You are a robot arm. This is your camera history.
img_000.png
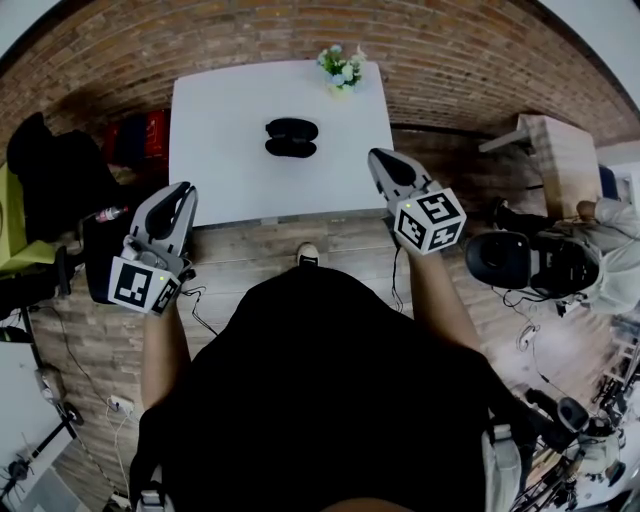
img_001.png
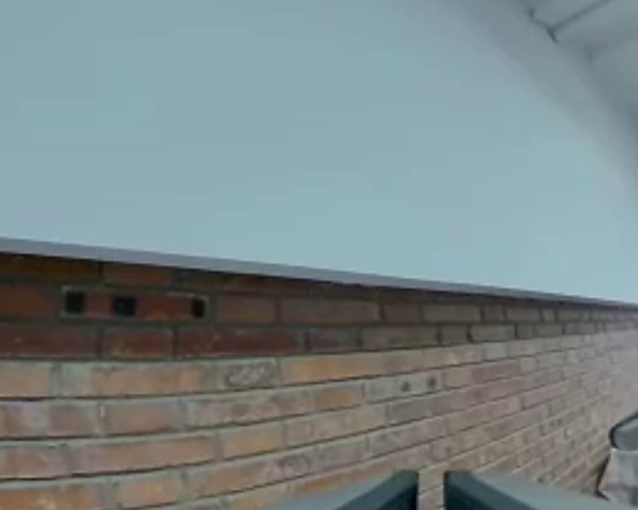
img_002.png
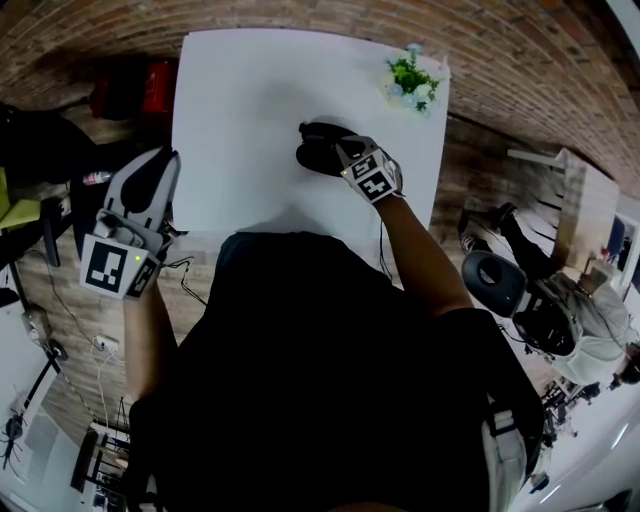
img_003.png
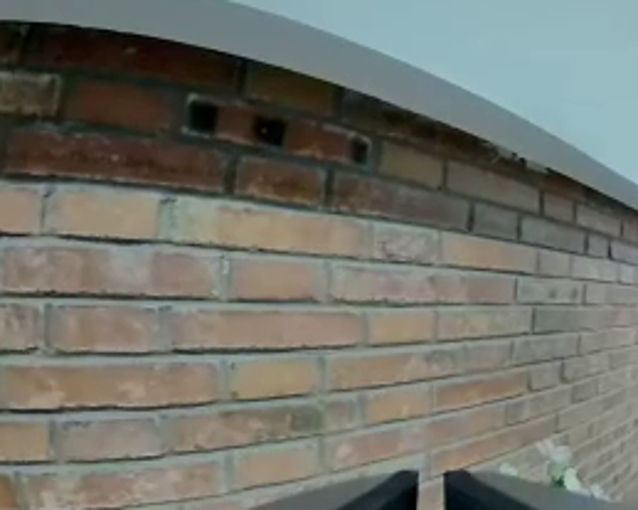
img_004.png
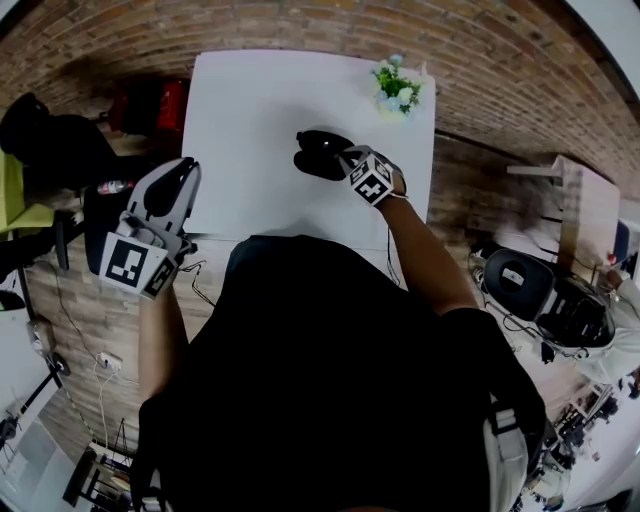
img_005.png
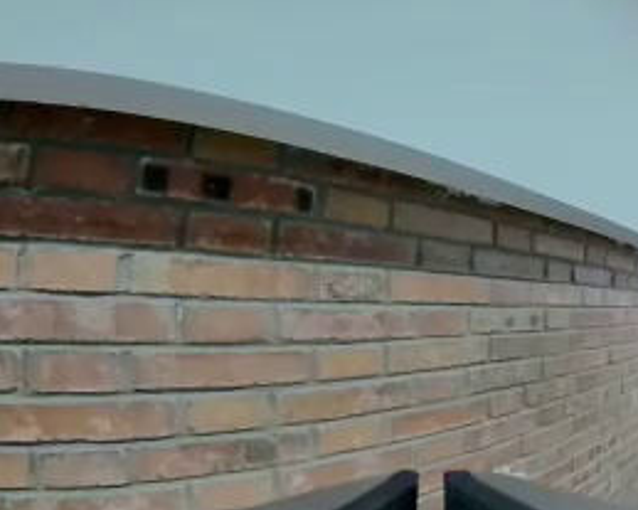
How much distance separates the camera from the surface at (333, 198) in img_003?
Approximately 47.7 cm.

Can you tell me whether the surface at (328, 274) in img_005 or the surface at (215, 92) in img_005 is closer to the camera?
The surface at (215, 92) in img_005.

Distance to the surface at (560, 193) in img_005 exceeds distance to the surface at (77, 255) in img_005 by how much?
Approximately 13.4 cm.

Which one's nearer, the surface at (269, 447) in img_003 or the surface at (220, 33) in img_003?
The surface at (220, 33) in img_003.

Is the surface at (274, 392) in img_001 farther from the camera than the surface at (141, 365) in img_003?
Yes.

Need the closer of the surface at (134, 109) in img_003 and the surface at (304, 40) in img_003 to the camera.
The surface at (304, 40) in img_003.

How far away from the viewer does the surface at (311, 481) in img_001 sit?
Approximately 65.1 cm.

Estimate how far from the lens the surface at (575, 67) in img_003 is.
Approximately 46.4 cm.

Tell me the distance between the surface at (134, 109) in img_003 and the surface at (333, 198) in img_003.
Approximately 25.1 cm.

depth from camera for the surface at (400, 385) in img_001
Approximately 80.4 cm.

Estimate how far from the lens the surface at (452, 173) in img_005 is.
Approximately 52.0 cm.

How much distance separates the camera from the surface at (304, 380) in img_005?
Approximately 51.9 cm.

